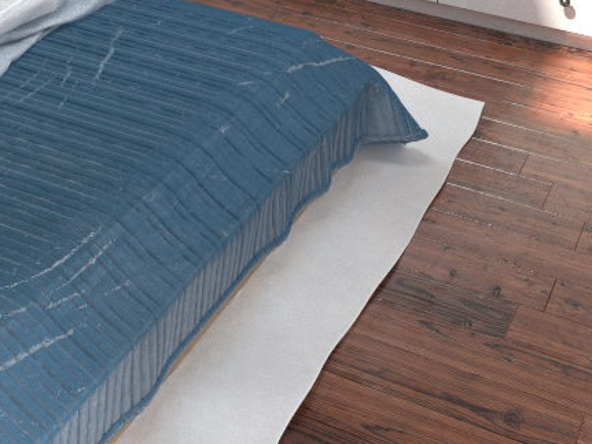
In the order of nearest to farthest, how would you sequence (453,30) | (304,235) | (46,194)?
(46,194), (304,235), (453,30)

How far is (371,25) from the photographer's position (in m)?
3.73

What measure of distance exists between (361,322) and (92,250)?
0.64 meters

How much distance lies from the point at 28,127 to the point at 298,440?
0.76 meters

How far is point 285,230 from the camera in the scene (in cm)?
247

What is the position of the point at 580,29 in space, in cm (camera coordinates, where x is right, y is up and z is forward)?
(85, 58, 367)

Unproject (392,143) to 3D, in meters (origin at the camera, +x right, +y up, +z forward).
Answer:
(0.24, 0.20, 3.03)

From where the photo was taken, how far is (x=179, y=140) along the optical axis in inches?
90.7

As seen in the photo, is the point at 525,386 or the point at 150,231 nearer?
the point at 150,231

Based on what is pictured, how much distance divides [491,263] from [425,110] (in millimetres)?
681

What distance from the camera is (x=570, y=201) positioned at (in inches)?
115

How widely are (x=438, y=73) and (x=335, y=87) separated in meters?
0.79

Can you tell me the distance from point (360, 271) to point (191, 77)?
1.74 ft

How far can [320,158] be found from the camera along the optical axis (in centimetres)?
263

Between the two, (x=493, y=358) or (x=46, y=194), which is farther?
(x=493, y=358)

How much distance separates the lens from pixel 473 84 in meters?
3.42

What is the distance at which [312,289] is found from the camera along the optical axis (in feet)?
8.02

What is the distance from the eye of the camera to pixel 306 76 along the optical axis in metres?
2.71

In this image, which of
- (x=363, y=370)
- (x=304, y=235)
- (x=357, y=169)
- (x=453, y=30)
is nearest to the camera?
(x=363, y=370)

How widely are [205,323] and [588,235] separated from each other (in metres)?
1.00

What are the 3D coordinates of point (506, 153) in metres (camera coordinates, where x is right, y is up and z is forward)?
(0.52, 0.18, 3.08)

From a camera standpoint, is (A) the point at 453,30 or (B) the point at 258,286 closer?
(B) the point at 258,286

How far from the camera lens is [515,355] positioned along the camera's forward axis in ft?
7.79
